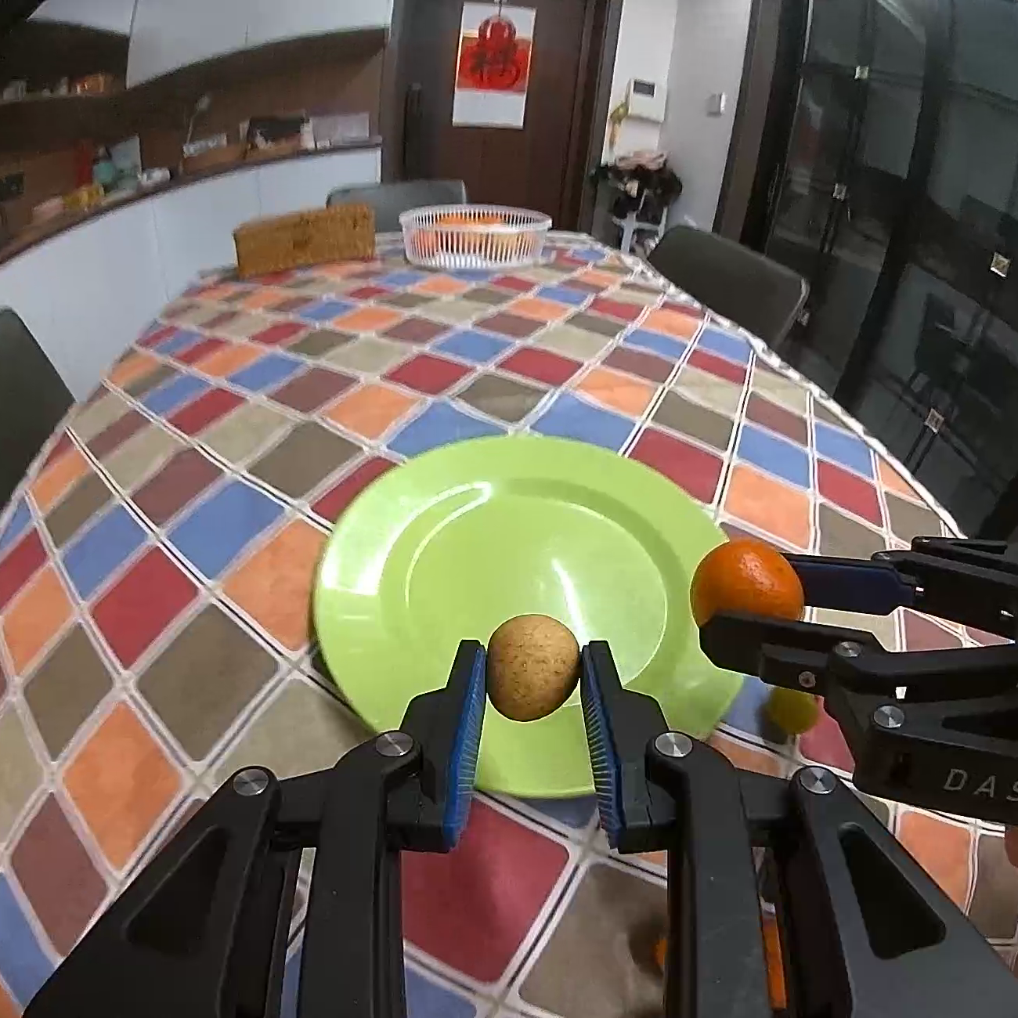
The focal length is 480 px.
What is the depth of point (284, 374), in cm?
39.4
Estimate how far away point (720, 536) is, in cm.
26.1
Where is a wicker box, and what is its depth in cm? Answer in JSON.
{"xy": [318, 235], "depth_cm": 64.4}
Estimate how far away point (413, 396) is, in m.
0.374
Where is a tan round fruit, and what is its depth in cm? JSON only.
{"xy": [531, 655], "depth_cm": 11.3}
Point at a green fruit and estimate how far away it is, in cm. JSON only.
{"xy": [792, 709], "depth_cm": 18.6}
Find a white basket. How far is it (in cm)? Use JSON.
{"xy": [514, 242], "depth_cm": 66.9}
